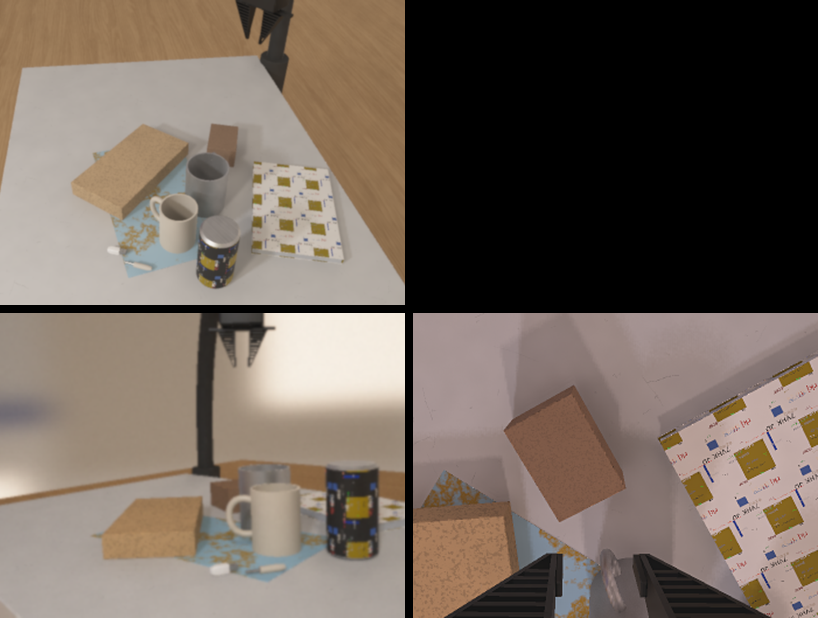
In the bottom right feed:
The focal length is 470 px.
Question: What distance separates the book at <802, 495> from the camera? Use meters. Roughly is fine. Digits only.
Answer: 0.45

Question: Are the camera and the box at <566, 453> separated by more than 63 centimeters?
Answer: Nope

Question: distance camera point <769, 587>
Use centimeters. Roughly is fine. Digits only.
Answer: 48

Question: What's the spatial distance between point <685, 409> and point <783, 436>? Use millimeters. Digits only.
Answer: 88

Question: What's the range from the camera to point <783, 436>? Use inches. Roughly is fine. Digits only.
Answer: 17

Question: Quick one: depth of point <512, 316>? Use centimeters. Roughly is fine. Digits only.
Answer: 40

